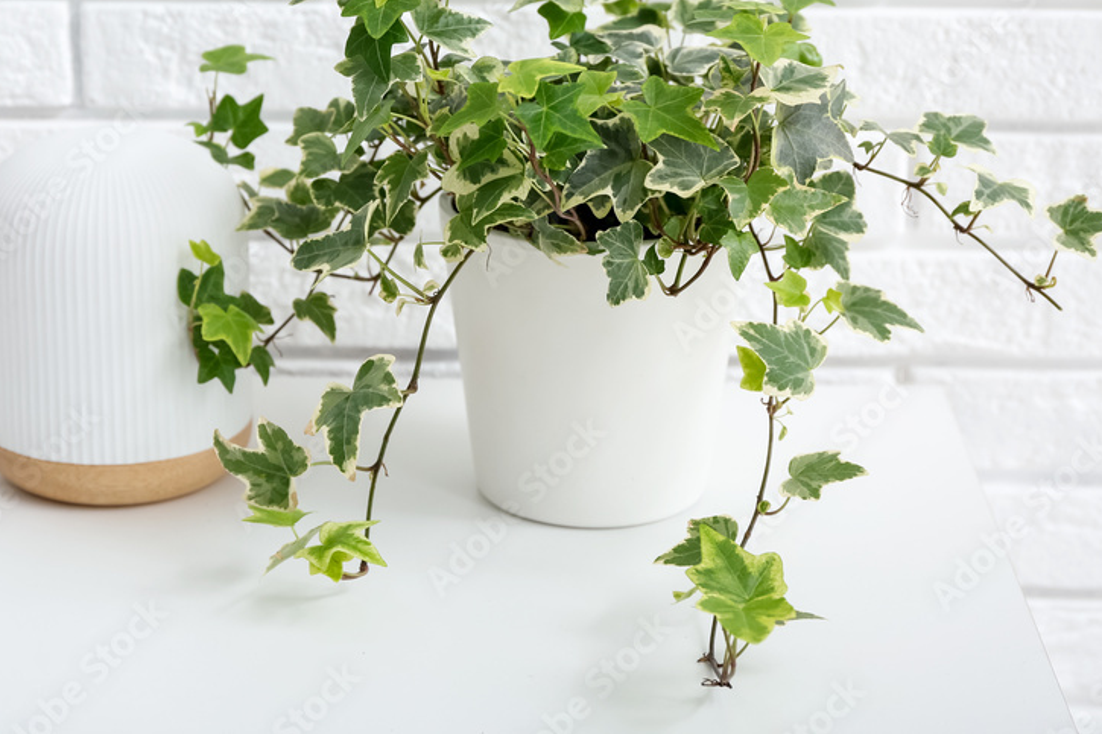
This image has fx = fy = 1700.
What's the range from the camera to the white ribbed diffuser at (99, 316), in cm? 75.8
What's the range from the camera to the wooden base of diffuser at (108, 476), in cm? 77.5
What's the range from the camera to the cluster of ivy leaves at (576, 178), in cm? 68.6
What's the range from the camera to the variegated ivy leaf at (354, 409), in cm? 70.6
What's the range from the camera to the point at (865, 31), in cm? 93.9
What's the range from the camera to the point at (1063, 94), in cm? 94.2
